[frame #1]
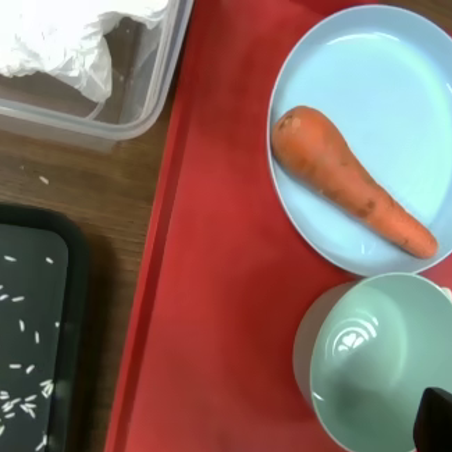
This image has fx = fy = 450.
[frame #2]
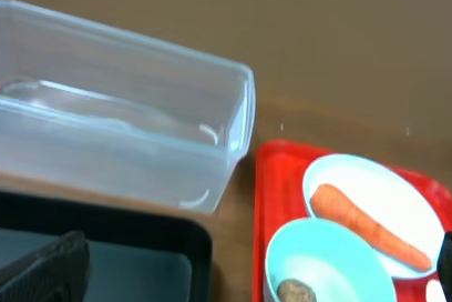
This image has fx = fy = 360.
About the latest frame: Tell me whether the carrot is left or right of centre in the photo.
right
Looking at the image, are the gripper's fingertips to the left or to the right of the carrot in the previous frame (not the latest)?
left
